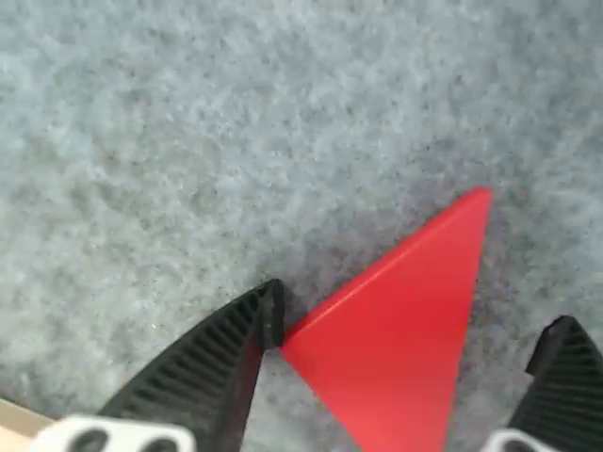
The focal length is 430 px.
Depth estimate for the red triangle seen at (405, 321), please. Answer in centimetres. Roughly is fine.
Maybe 11 centimetres.
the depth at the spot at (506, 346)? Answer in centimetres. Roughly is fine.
About 13 centimetres from the camera.
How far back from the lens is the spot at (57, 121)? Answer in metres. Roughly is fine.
Looks like 0.11 metres.
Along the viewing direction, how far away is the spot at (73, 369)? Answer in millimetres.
Somewhere near 127 millimetres.
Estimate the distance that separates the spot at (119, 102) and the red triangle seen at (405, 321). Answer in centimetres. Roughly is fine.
9 centimetres or so.
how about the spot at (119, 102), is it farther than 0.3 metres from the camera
no
